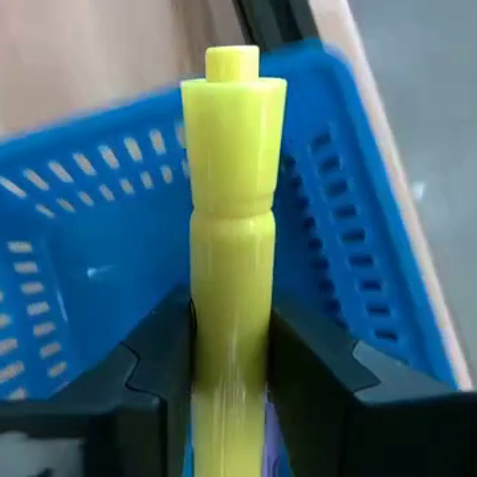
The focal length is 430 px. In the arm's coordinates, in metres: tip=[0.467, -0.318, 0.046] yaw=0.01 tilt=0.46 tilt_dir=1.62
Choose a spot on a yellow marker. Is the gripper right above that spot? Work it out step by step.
Yellow marker: at (235, 101)
Where the gripper would land: (234, 307)
Error right in the image ≈ -0.003 m
Error up in the image ≈ 0.039 m
Image right, in the arm's axes = (cos(yaw), sin(yaw)) = (cos(0.01), sin(0.01)) = (1.000, 0.010)
Image up, in the arm's axes = (-sin(yaw), cos(yaw)) = (-0.010, 1.000)
Move = error right × image right + error up × image up = -0.003 × (1.000, 0.010) + 0.039 × (-0.010, 1.000) = (-0.003, 0.039) m
Target = tip + move = (0.467, -0.318) + (-0.003, 0.039) = (0.464, -0.279) m
Distance to move = √((-0.003)² + 0.039²) = 0.039 m
Lined up (within 0.02 m)? 0.039 ≥ 0.02, so no
